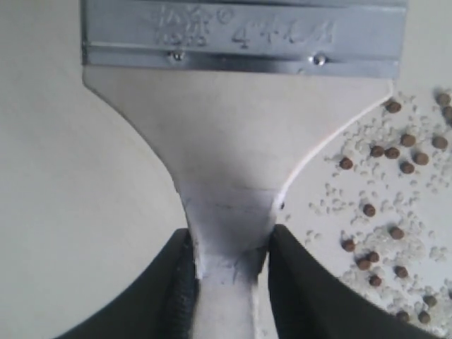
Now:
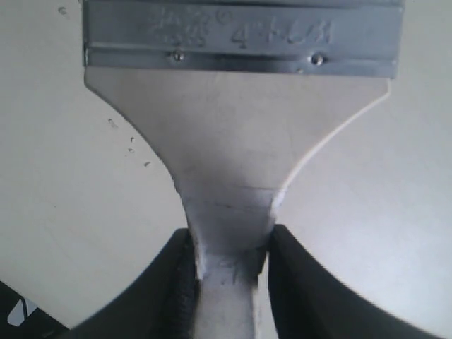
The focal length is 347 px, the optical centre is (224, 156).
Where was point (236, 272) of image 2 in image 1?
moved
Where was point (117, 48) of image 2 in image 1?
moved
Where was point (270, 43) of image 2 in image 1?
moved
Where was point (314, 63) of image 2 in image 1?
moved
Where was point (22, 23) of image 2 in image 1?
out of view
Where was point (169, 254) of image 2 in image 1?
on the gripper
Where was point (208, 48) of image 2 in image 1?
moved
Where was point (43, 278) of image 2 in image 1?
out of view
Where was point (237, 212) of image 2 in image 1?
moved
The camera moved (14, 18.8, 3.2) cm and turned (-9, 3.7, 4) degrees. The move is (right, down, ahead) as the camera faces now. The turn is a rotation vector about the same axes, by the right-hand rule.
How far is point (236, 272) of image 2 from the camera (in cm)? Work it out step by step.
Same point in image 1: it moved, so can't triangulate
Estimated depth ~ 11.2 cm
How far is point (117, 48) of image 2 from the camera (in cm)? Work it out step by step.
Same point in image 1: it moved, so can't triangulate
Estimated depth ~ 9.8 cm
